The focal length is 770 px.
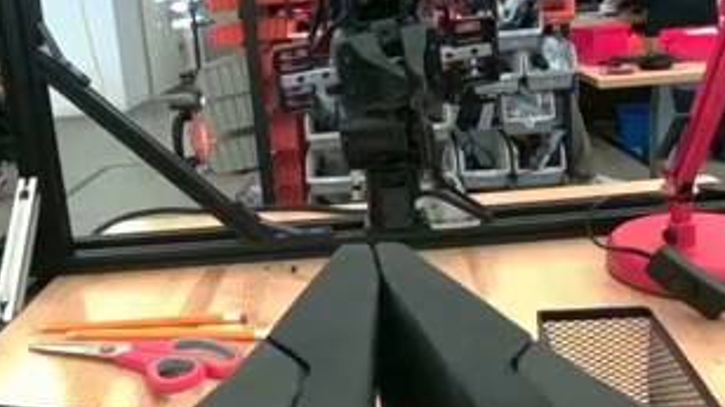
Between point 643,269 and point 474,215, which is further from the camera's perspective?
point 474,215

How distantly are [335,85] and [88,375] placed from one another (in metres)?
0.293

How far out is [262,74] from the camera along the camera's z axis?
2.561 m

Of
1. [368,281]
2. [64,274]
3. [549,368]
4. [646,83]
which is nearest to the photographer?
[549,368]

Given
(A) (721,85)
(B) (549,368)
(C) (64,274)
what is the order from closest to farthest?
1. (B) (549,368)
2. (A) (721,85)
3. (C) (64,274)

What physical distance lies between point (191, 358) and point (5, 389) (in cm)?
14.1

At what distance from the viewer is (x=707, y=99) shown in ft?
1.840

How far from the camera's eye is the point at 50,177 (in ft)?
2.510

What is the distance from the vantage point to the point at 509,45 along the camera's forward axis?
7.449 feet

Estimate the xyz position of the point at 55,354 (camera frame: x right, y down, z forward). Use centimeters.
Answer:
(-25.1, 12.2, 60.9)

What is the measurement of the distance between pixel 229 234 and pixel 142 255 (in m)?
0.095

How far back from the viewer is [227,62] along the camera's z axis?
2.752 meters

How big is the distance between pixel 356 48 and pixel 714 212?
41.2 cm

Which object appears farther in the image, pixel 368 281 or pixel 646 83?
pixel 646 83

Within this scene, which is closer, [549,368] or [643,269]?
[549,368]

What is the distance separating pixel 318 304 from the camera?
8.3cm

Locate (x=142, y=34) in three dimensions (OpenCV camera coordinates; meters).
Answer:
(-1.516, -1.162, 5.033)

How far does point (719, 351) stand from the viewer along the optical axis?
54.7 centimetres

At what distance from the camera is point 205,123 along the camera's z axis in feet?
9.452

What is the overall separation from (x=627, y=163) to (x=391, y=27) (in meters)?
2.849

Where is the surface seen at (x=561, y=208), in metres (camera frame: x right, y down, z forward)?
(0.205, 0.003, 0.822)

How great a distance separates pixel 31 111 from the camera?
0.743 meters

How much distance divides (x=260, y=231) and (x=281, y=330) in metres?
0.725
